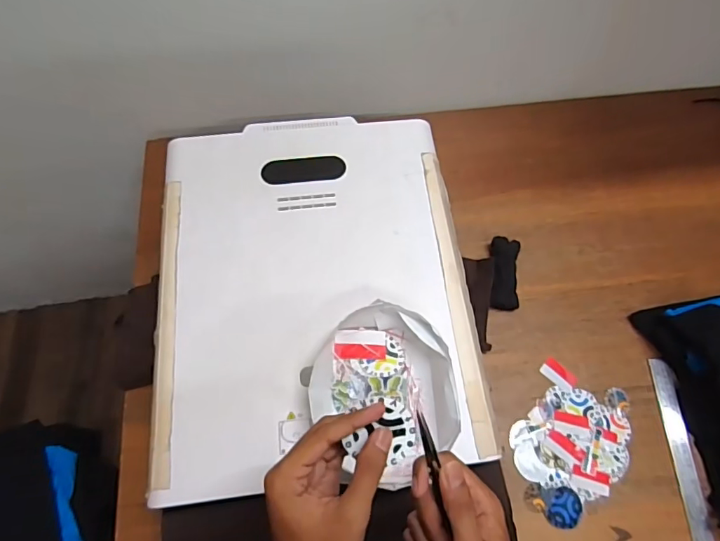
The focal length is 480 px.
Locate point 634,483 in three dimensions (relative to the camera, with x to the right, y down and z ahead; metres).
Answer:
(0.400, 0.310, 0.687)

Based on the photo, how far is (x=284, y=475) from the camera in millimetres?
341

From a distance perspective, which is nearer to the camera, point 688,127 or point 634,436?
point 634,436

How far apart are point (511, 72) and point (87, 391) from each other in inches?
60.80

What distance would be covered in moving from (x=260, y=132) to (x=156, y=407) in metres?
0.419

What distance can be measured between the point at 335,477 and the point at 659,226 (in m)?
0.757

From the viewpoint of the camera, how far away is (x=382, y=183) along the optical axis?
693 mm

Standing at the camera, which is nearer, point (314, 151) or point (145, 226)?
point (314, 151)

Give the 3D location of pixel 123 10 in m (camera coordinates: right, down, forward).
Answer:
(-0.764, -0.841, 1.557)

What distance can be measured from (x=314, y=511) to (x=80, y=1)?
5.549 feet

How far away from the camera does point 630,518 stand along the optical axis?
0.669 meters

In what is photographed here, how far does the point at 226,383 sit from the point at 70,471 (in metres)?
0.525

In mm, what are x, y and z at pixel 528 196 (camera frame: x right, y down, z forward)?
(321, -141, 895)

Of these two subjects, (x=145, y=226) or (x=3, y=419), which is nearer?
(x=145, y=226)

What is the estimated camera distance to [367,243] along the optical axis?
65.7 cm

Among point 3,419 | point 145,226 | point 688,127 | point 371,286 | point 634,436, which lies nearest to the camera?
point 371,286

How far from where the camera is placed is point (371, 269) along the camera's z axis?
0.644 metres

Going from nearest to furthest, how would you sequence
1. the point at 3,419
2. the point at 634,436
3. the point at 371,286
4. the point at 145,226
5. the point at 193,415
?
the point at 193,415, the point at 371,286, the point at 634,436, the point at 145,226, the point at 3,419

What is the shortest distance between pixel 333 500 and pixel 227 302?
344 millimetres

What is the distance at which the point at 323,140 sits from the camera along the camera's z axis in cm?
72.8

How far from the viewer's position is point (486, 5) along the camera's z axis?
89.2cm

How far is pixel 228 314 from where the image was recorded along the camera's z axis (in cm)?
61.9

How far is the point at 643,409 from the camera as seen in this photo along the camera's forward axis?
72.8cm
